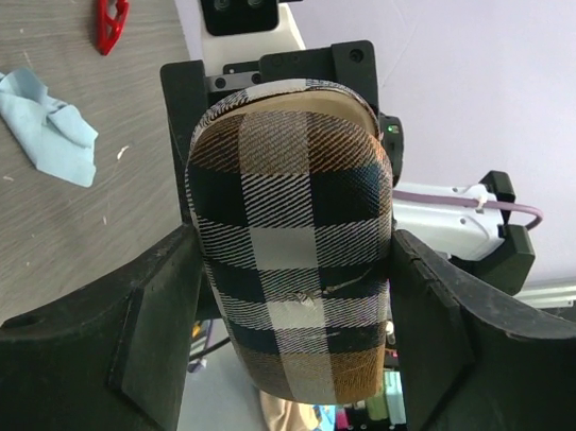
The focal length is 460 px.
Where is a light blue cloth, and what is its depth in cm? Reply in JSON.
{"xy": [50, 128], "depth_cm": 41.4}
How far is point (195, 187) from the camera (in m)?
0.120
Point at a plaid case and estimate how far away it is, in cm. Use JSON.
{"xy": [288, 168], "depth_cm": 11.4}
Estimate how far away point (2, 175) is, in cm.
35.9
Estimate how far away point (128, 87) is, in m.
0.563
